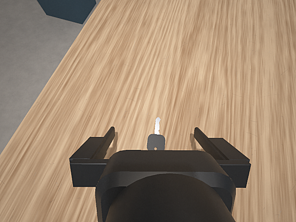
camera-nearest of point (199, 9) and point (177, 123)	point (177, 123)
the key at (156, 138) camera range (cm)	18.8
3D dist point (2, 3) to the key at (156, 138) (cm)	220.4
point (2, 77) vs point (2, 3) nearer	point (2, 77)
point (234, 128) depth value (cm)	20.2
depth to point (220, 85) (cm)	22.7
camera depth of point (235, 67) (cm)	24.2
